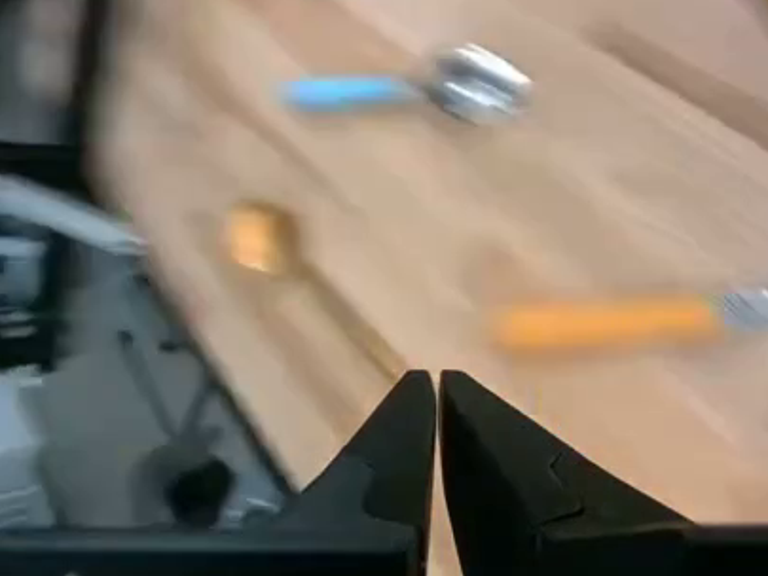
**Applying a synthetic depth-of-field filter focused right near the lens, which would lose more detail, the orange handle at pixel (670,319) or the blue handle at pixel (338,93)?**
The blue handle.

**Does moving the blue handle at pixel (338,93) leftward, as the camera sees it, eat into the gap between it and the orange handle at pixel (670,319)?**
No.

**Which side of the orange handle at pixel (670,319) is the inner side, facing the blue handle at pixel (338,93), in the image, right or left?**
Left.

